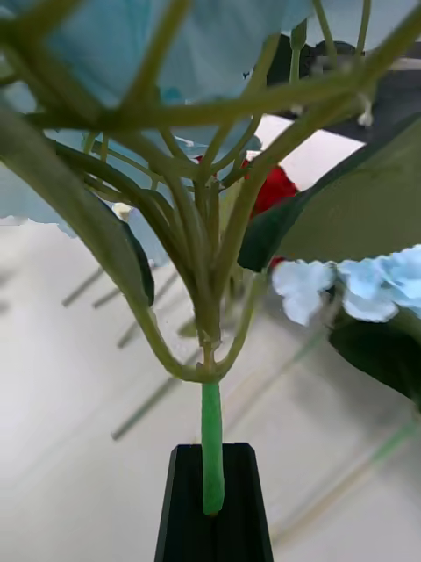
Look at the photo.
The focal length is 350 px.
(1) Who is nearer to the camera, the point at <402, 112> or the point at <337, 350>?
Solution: the point at <337, 350>
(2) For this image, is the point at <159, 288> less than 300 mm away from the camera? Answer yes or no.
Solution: no
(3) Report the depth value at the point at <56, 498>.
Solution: around 355 mm
